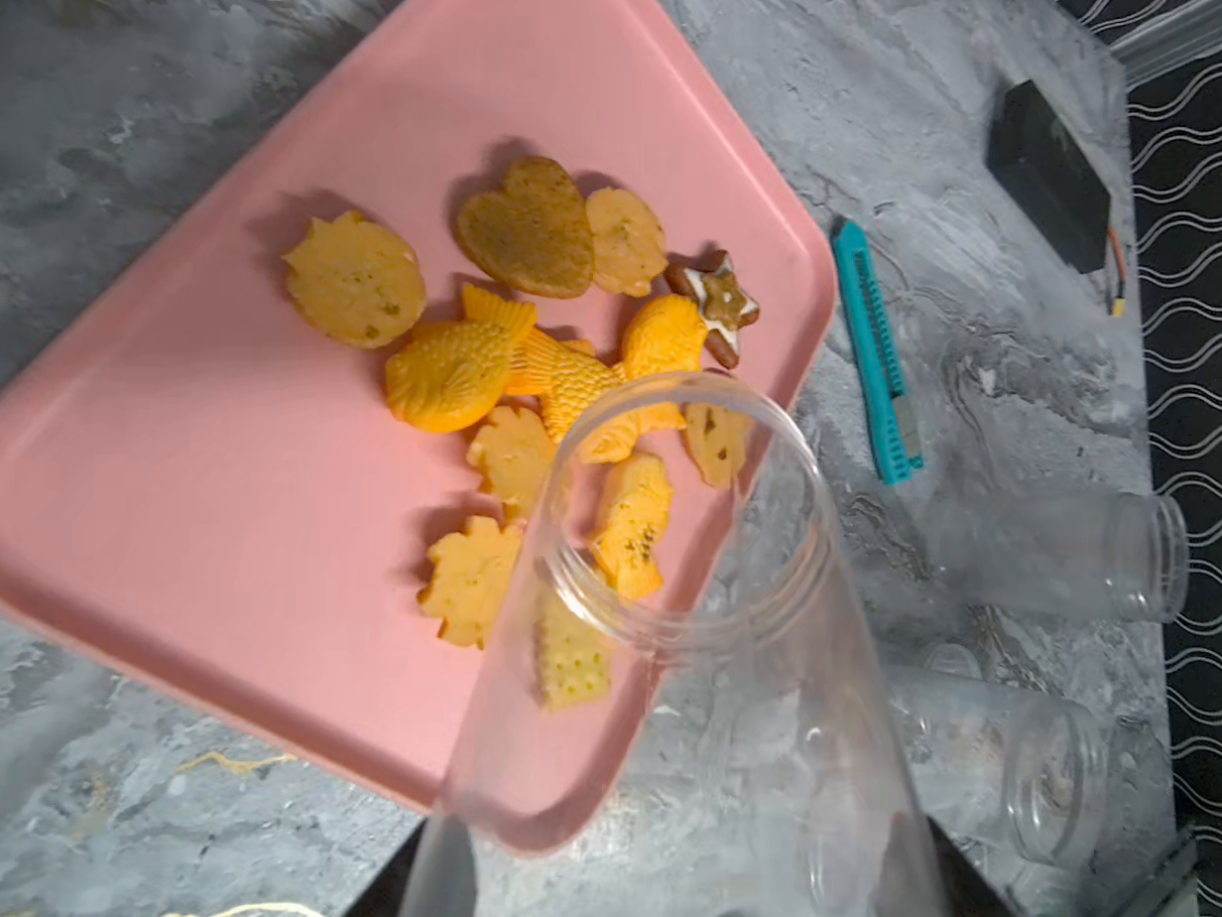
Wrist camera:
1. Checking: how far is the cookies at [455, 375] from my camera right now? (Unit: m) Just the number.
0.225
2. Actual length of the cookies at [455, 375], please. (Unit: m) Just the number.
0.058
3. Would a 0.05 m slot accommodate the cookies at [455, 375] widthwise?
Yes
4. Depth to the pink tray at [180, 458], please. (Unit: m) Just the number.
0.195
